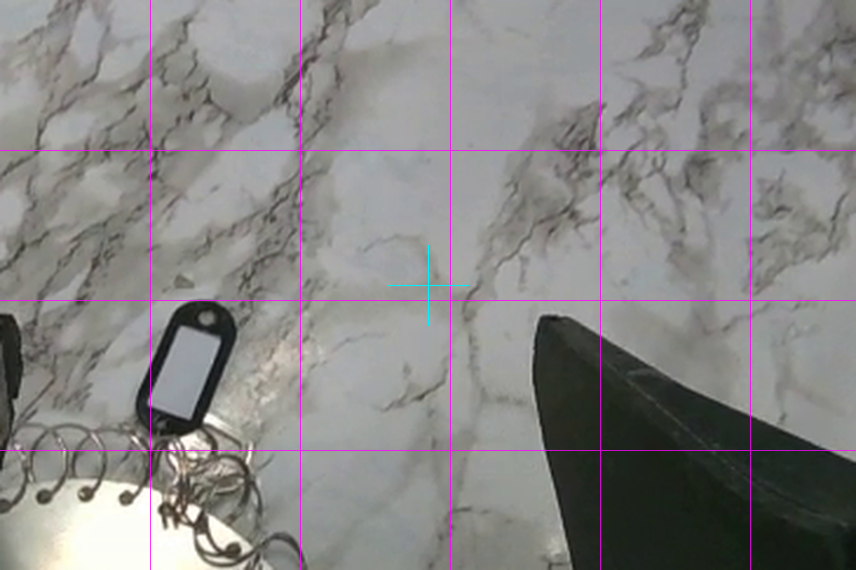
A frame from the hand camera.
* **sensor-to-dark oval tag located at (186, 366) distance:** 11.4in
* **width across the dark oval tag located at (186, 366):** 0.8in
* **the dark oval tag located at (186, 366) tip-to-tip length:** 1.9in
